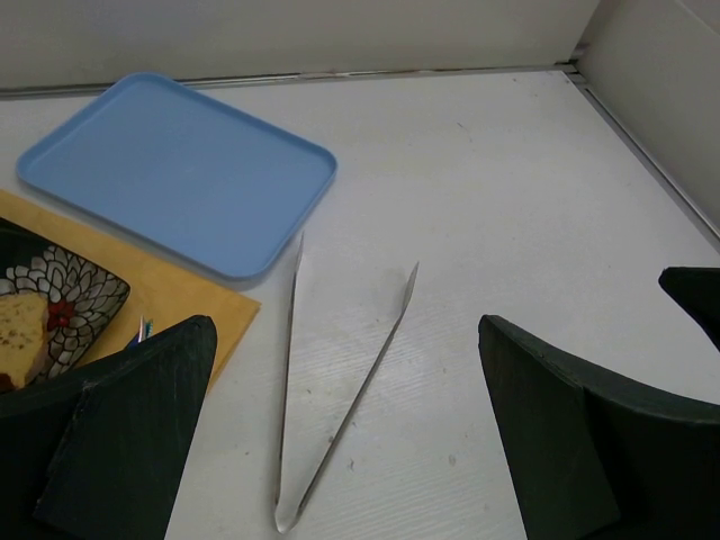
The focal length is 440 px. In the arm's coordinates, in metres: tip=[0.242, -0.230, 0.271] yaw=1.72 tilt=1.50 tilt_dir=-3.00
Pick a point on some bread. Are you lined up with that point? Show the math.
Bread: pixel (24, 312)
Where the gripper would land if lowered vertically: (305, 476)
Offset right in the picture ≈ -0.243 m
Offset up in the picture ≈ 0.112 m
Picture right, in the arm's axes = (cos(yaw), sin(yaw)) = (cos(1.72), sin(1.72)) = (-0.149, 0.989)
Picture up, in the arm's axes = (-sin(yaw), cos(yaw)) = (-0.989, -0.149)
Move = offset right × picture right + offset up × picture up = -0.243 × (-0.149, 0.989) + 0.112 × (-0.989, -0.149) = (-0.075, -0.257) m
Goal = tip + move = (0.242, -0.230) + (-0.075, -0.257) = (0.167, -0.487) m
Distance to move = √((-0.075)² + (-0.257)²) = 0.268 m
Lined up (within 0.02 m)? 0.268 ≥ 0.02, so no
